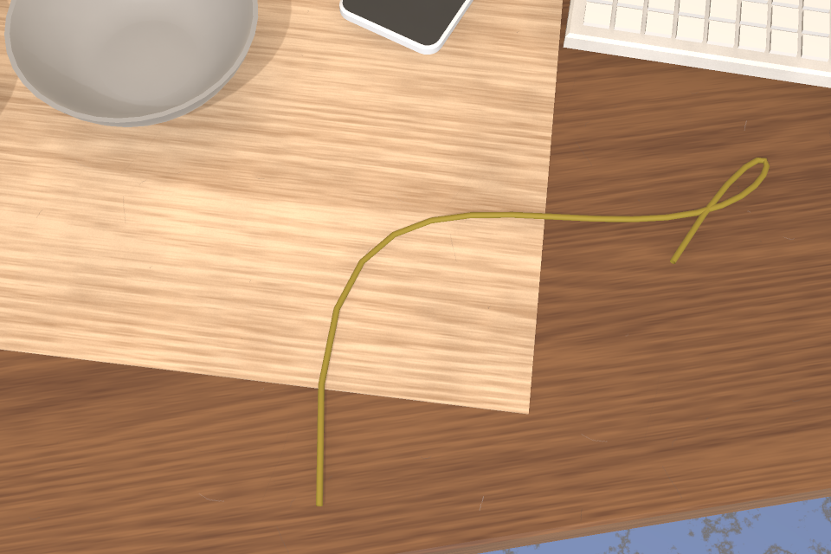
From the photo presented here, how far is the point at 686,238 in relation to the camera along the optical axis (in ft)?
1.905

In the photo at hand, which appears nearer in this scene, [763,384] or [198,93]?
[763,384]

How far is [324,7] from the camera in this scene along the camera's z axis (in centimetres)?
65.3

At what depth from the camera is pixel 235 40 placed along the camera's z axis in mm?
618

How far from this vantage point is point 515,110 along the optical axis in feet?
2.037

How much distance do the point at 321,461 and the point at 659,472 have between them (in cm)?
17.4

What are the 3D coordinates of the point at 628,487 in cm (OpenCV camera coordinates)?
(10.9, 10.8, 52.4)

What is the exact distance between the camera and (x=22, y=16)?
602mm

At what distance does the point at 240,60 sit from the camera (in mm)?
581

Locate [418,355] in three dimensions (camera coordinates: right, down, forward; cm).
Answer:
(0.2, 4.2, 55.3)

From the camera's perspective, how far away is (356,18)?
25.25 inches

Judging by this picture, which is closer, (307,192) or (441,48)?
(307,192)

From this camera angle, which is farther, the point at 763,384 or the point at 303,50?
the point at 303,50

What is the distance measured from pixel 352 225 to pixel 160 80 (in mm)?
154

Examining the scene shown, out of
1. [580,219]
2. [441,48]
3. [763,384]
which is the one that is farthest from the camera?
[441,48]

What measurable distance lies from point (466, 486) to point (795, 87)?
0.323 metres

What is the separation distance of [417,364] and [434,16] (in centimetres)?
22.9

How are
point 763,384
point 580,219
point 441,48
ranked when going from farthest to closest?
point 441,48 > point 580,219 > point 763,384

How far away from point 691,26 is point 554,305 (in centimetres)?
20.3

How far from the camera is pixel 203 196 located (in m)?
0.594

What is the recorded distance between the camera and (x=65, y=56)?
0.621 metres

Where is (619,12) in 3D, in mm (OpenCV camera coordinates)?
(126, -163, 633)

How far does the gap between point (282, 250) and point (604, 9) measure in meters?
0.250
